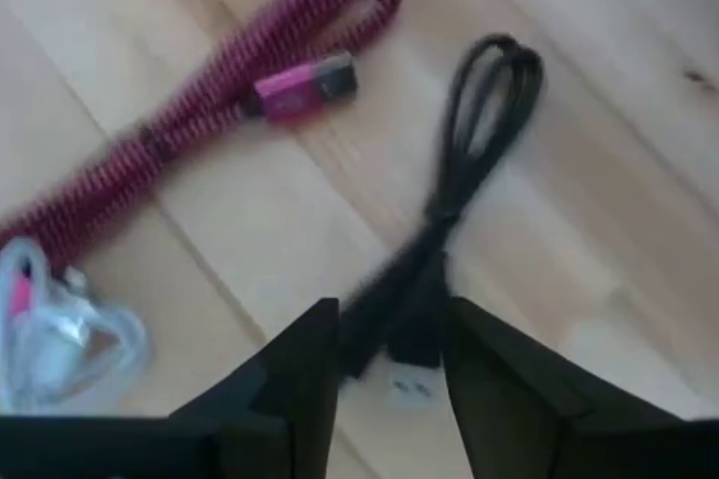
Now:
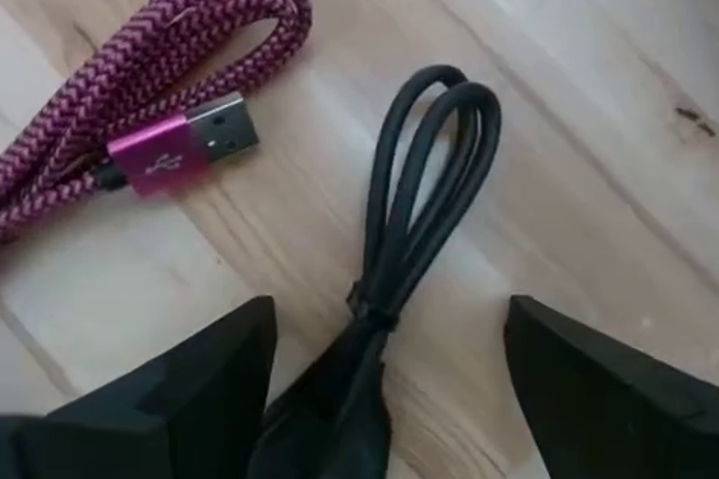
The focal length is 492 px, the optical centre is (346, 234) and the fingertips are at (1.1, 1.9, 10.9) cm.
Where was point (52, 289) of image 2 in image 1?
[200, 196]
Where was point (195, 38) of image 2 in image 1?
[318, 11]
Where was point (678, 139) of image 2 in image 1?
[686, 95]
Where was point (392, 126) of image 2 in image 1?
[460, 77]
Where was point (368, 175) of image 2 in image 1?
[439, 118]
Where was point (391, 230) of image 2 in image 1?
[457, 154]
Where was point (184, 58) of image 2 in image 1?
[309, 25]
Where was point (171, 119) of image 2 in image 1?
[299, 67]
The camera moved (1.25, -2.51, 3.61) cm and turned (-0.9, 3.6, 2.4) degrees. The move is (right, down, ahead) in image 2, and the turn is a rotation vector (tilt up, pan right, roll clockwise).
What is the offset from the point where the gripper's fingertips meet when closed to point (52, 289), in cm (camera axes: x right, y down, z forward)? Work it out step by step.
Match in image 1: (200, 196)
Lens distortion: small
With the camera's turn undone = (200, 196) rotated by (0.9, -3.6, -2.4) degrees = (164, 194)
Parallax in x = 164 - 52 = 112 px
Pixels from centre = 164 - 346 = -182 px
Depth = (focal length * move right - pixels from centre * move ahead) / parallax = (492 * 1.25 - (-182) * 3.61) / 112 = (615 - (-657.02)) / 112 = 1272.02 / 112 = 11.4 cm
Right of the camera = (x - centre x) * depth / focal length = (52 - 346) * 11.4 / 492 = -6.8 cm
Down from the camera = (y - centre y) * depth / focal length = (289 - 234) * 11.4 / 492 = 1.3 cm
From the fingertips = (right, down, depth) - fingertips = (-6.8, 1.3, 11.4) - (1.1, 1.9, 10.9) = (-7.9, -0.6, 0.5) cm
Would closing now pinch that exact spot? no
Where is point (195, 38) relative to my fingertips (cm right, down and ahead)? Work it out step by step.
Match in image 1: (318, 11)
Lens distortion: small
With the camera's turn undone = (318, 11) rotated by (0.9, -3.6, -2.4) degrees = (277, 2)
Parallax in x = 277 - 195 = 82 px
Pixels from centre = 277 - 346 = -69 px
Depth = (focal length * move right - pixels from centre * move ahead) / parallax = (492 * 1.25 - (-69) * 3.61) / 82 = (615 - (-249.09)) / 82 = 864.09 / 82 = 10.5 cm
Right of the camera = (x - centre x) * depth / focal length = (195 - 346) * 10.5 / 492 = -3.2 cm
Down from the camera = (y - centre y) * depth / focal length = (38 - 234) * 10.5 / 492 = -4.2 cm
From the fingertips = (right, down, depth) - fingertips = (-3.2, -4.2, 10.5) - (1.1, 1.9, 10.9) = (-4.3, -6.1, -0.4) cm
Would closing now pinch that exact spot? no
